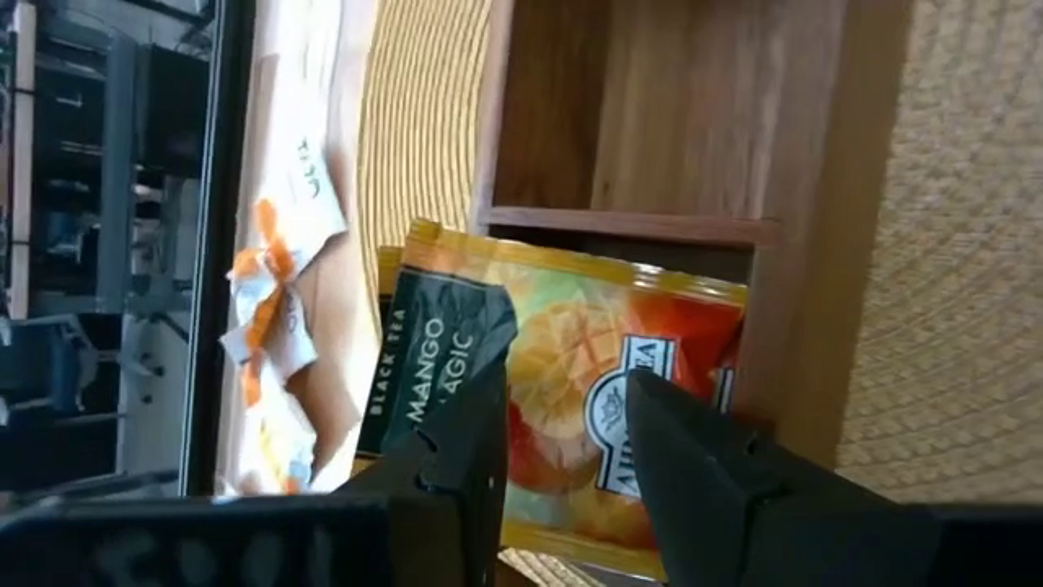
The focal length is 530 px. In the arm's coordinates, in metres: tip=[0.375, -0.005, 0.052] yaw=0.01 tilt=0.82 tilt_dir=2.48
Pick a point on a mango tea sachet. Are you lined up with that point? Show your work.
Mango tea sachet: pixel (563, 392)
Going straight down, the gripper lands at: (575, 391)
Offset right in the picture ≈ 0.000 m
Offset up in the picture ≈ 0.000 m
Picture right, in the arm's axes = (cos(yaw), sin(yaw)) = (cos(0.01), sin(0.01)) = (1.000, 0.010)
Picture up, in the arm's axes = (-sin(yaw), cos(yaw)) = (-0.010, 1.000)
Move = offset right × picture right + offset up × picture up = 0.000 × (1.000, 0.010) + 0.000 × (-0.010, 1.000) = (0.000, 0.000) m
Goal = tip + move = (0.375, -0.005) + (0.000, 0.000) = (0.375, -0.005) m
Distance to move = √(0.000² + 0.000²) = 0.000 m
Lined up (within 0.02 m)? 0.000 < 0.02, so yes
